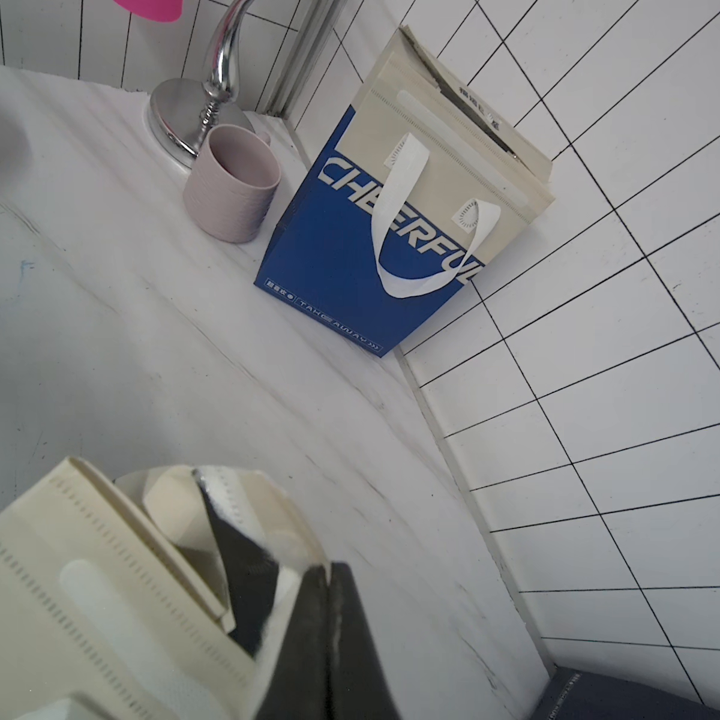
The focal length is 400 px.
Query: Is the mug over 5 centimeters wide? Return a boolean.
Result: True
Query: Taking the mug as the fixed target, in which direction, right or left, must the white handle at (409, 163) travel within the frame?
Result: Left
